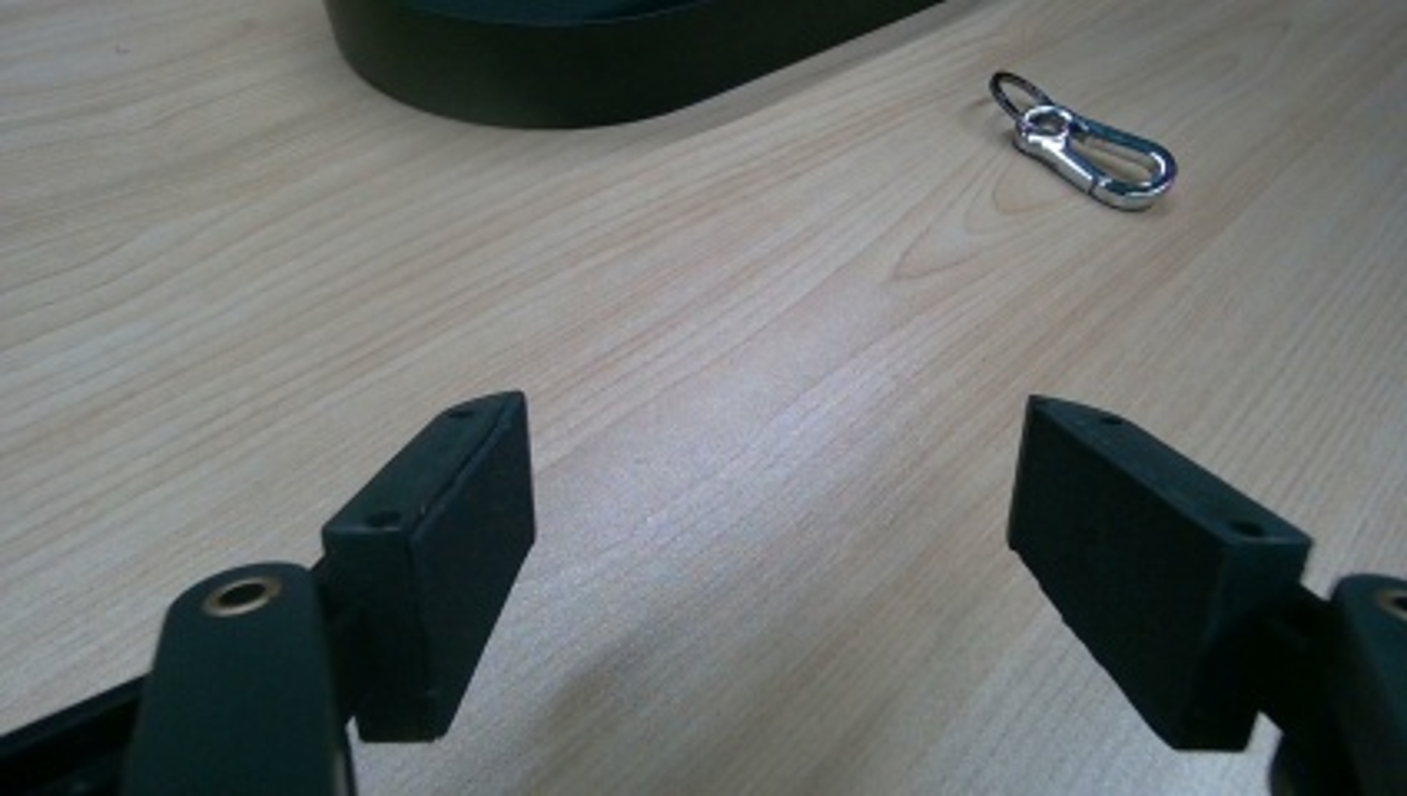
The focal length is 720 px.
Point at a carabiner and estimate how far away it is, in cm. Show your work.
Position in the image: (1053, 127)
Endpoints: (1010, 115), (1165, 190)
Span in the image = √((1165 − 1010)² + (190 − 115)²) = 172 px
True span ≈ 5.0 cm
Distance = focal length × true span / span in the image = 720 × 5.0 / 172 = 20.9 cm
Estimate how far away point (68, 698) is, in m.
0.112
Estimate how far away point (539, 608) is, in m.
0.126
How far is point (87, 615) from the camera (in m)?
0.120
